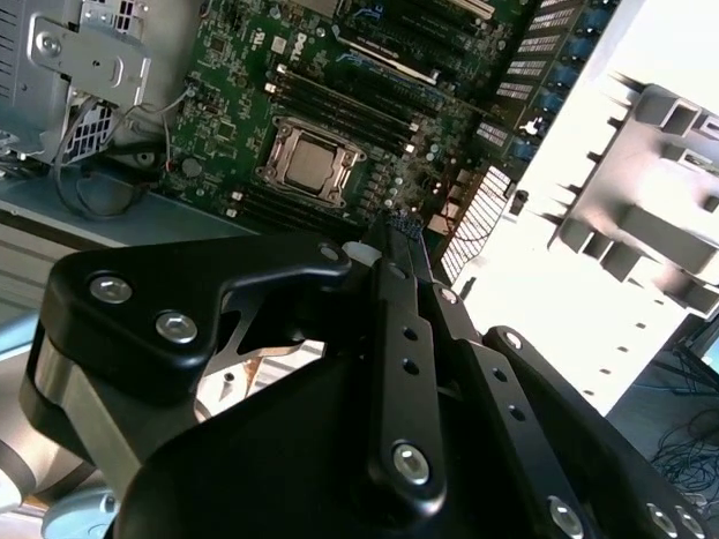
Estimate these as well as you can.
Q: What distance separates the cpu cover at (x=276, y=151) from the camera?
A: The cpu cover at (x=276, y=151) sits about 18.5 inches away.
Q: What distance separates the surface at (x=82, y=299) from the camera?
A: The surface at (x=82, y=299) sits about 2.8 inches away.
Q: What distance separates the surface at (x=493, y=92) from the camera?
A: The surface at (x=493, y=92) sits about 17.7 inches away.
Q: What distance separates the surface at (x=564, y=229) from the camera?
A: The surface at (x=564, y=229) sits about 21.0 inches away.
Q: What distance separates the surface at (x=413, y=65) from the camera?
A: The surface at (x=413, y=65) sits about 14.9 inches away.
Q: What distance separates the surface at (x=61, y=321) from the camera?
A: The surface at (x=61, y=321) sits about 2.8 inches away.
